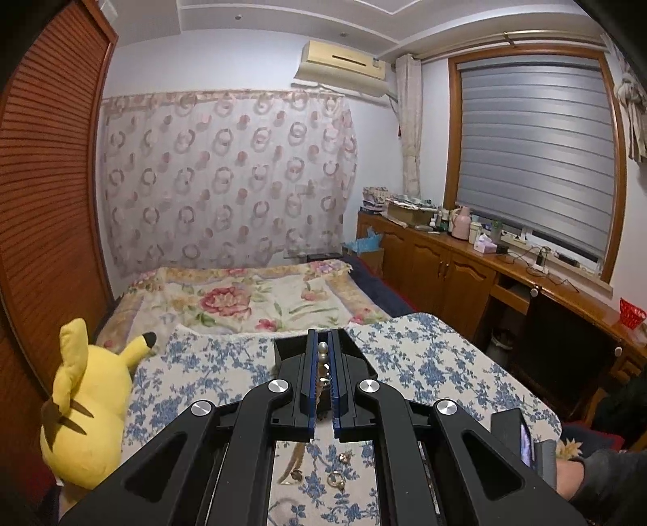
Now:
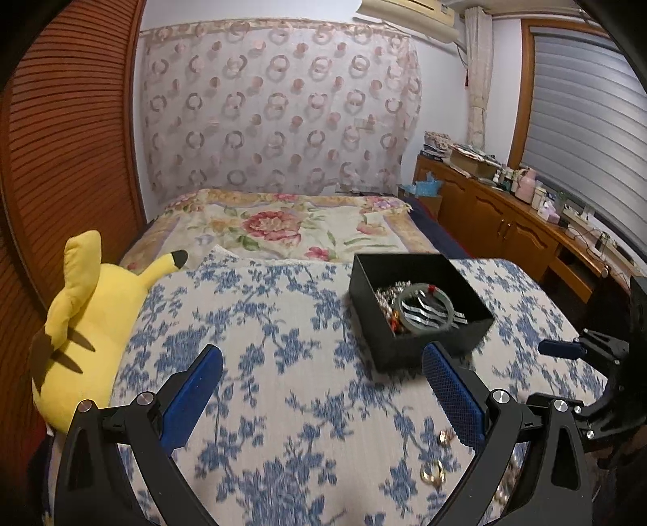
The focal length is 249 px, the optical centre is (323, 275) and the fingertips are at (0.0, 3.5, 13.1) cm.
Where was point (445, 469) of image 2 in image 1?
[346, 478]
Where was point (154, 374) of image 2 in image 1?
[150, 429]
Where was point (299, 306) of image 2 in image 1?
[241, 378]
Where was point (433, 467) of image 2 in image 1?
[337, 477]
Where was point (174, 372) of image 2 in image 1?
[164, 426]
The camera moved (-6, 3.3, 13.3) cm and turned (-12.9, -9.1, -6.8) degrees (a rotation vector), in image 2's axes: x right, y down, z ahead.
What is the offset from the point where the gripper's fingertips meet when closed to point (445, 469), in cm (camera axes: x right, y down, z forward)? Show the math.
Same point in image 1: (346, 478)
Lens distortion: too large to triangulate
Estimated depth: about 14.2 cm
Right of the camera: about 10.3 cm
Down from the camera: about 16.4 cm
Offset = (right, down, depth) - fingertips = (10.3, 16.4, 14.2) - (0.0, 3.5, 13.1) = (10.3, 12.9, 1.1) cm
If I closed now, would that point be between the fingertips? no
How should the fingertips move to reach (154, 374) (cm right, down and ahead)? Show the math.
Same point in image 1: (150, 429)
Lens distortion: too large to triangulate
Estimated depth: about 18.9 cm
Right of the camera: about -16.6 cm
Down from the camera: about 9.8 cm
Offset = (right, down, depth) - fingertips = (-16.6, 9.8, 18.9) - (0.0, 3.5, 13.1) = (-16.6, 6.3, 5.8) cm
If I closed now, would that point be between the fingertips? no
